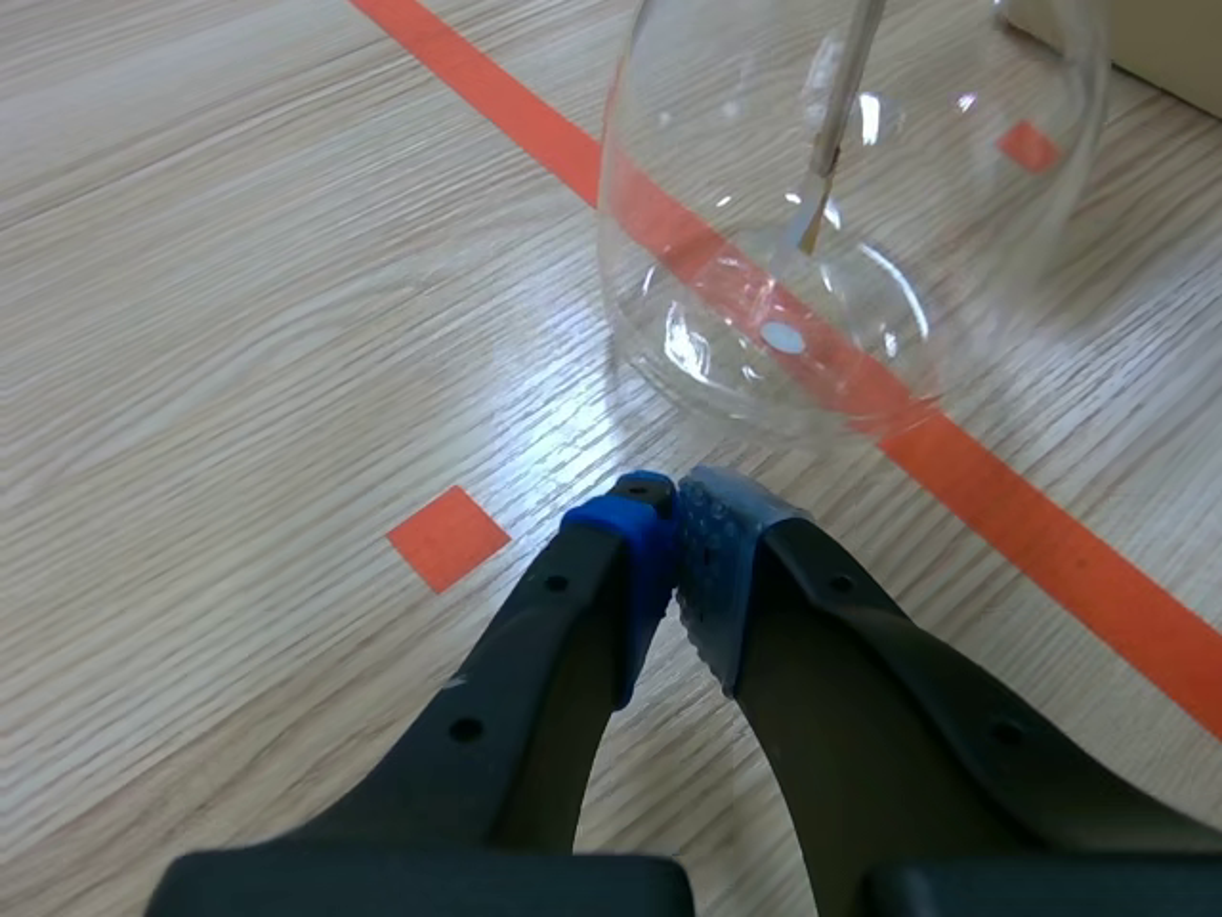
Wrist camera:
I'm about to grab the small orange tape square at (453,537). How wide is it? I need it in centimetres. around 1.9 centimetres
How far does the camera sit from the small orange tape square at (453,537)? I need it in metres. around 0.165 metres
